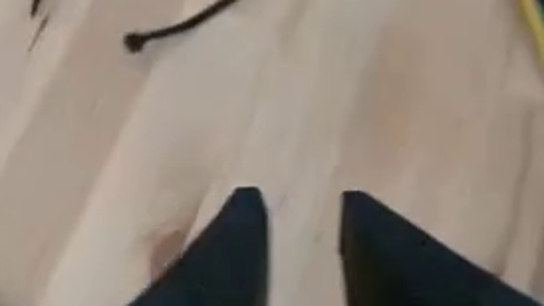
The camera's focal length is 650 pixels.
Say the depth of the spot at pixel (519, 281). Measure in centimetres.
Approximately 24.0 centimetres.
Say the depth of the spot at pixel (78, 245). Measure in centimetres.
Approximately 25.5 centimetres.
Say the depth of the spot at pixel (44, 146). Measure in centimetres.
Approximately 27.0 centimetres.
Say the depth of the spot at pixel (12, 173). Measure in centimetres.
Approximately 26.7 centimetres.
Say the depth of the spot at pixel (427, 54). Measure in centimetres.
Approximately 27.3 centimetres.
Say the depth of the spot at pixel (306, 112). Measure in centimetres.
Approximately 26.8 centimetres.
